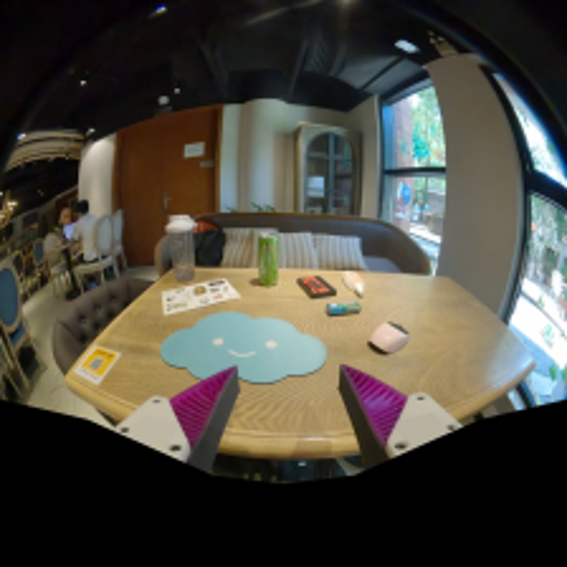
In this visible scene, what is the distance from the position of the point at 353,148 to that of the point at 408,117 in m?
0.995

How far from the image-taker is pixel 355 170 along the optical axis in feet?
8.333

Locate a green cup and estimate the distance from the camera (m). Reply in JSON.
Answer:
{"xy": [267, 256], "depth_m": 0.634}

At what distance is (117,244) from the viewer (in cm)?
250.5

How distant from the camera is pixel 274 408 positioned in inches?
11.09

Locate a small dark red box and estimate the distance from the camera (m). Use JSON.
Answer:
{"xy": [315, 287], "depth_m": 0.630}

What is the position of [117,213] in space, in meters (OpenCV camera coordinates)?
(-2.411, -1.002, 2.402)

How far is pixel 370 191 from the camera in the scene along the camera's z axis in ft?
7.749

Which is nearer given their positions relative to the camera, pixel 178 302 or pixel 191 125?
pixel 178 302

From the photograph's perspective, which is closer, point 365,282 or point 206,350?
point 206,350

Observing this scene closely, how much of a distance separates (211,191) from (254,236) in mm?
1849

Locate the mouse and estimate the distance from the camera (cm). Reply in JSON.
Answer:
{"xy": [388, 337], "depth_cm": 39.1}

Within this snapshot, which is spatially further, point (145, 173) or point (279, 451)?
point (145, 173)

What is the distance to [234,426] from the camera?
0.813 feet

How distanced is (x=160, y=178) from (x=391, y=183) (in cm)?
314.1

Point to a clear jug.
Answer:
[178, 246]

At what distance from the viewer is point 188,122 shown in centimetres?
241.4

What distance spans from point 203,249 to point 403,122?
2352 millimetres

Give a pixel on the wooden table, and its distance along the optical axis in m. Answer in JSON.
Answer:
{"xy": [456, 342], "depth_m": 0.387}

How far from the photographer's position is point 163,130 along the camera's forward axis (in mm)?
2386

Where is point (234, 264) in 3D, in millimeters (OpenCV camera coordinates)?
(-331, -123, 1449)

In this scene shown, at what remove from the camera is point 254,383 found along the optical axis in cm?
32.6

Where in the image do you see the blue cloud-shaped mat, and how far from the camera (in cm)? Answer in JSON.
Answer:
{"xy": [246, 348], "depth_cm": 40.3}
